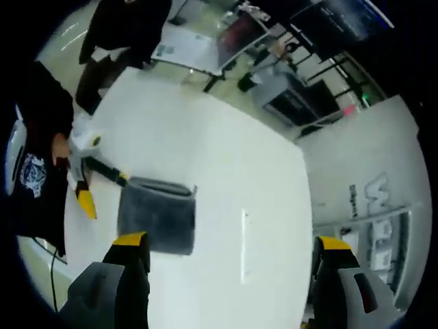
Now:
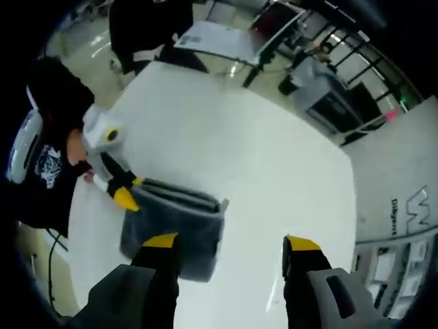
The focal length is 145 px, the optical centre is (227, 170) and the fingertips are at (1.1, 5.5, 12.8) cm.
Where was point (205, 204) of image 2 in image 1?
[180, 191]
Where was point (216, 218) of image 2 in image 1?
[190, 200]
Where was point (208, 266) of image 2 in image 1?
[189, 237]
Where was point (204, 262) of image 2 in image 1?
[187, 234]
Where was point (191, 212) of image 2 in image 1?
[171, 197]
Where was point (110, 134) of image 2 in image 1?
[95, 140]
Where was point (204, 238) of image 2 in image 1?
[183, 216]
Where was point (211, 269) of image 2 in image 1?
[191, 241]
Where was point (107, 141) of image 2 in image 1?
[92, 146]
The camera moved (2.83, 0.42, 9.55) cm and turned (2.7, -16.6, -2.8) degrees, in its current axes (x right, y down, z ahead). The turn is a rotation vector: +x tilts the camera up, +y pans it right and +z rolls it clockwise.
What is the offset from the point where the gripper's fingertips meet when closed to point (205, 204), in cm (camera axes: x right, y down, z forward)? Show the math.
In image 1: (180, 191)
Lens distortion: too large to triangulate
Estimated depth: about 24.4 cm
Right of the camera = (x - centre x) * depth / focal length = (205 - 227) * 24.4 / 145 = -3.7 cm
Down from the camera = (y - centre y) * depth / focal length = (204 - 170) * 24.4 / 145 = 5.7 cm
Offset = (right, down, depth) - fingertips = (-3.7, 5.7, 24.4) - (1.1, 5.5, 12.8) = (-4.8, 0.2, 11.6) cm
If I closed now, would that point be between the fingertips? no
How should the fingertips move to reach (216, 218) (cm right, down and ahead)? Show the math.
In image 1: (190, 200)
Lens distortion: too large to triangulate
Estimated depth: about 23.3 cm
Right of the camera: about -1.9 cm
Down from the camera: about 8.0 cm
Offset = (right, down, depth) - fingertips = (-1.9, 8.0, 23.3) - (1.1, 5.5, 12.8) = (-3.0, 2.5, 10.5) cm
If I closed now, would that point be between the fingertips? no
